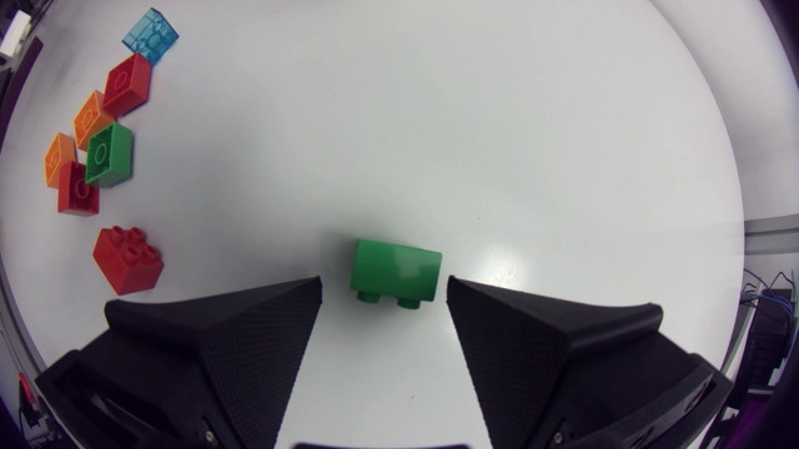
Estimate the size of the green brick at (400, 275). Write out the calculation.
Physical span ≈ 3.2 cm
Opposite edges: (351, 268), (437, 281)
Apparent span = √((437 - 351)² + (281 - 268)²) = 87 px
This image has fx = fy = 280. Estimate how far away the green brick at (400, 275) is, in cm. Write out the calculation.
Depth = focal length · physical span / apparent span = 280 · 3.2 / 87 = 10.3 cm
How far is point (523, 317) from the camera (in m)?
0.058
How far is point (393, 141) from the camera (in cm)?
13.7
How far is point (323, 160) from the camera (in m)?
0.133
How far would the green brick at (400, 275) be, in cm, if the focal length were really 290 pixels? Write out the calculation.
Depth = focal length · physical span / apparent span = 290 · 3.2 / 87 = 10.7 cm
